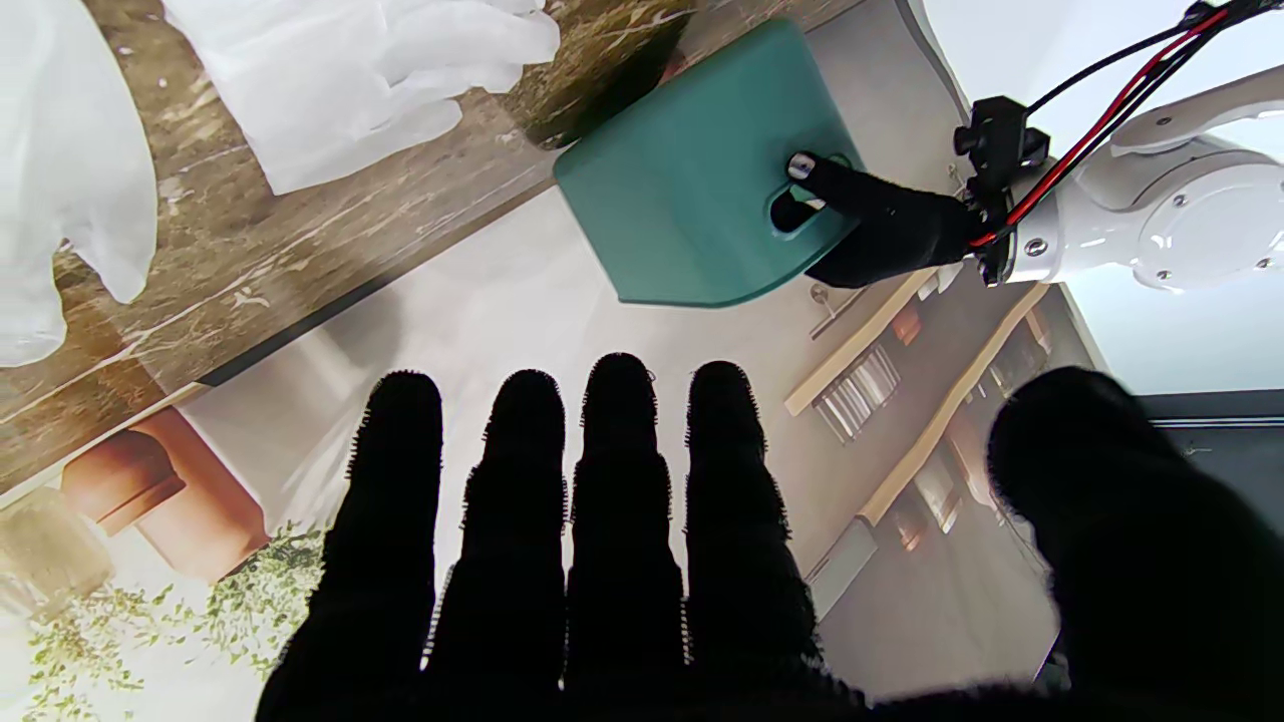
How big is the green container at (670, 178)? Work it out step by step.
Physical size ≈ 20.3 cm
Opposite edges: (594, 249), (840, 118)
Apparent size = √((840 - 594)² + (249 - 118)²) = 279 px
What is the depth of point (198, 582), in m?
0.499
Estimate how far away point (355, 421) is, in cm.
56.3
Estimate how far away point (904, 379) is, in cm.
87.4
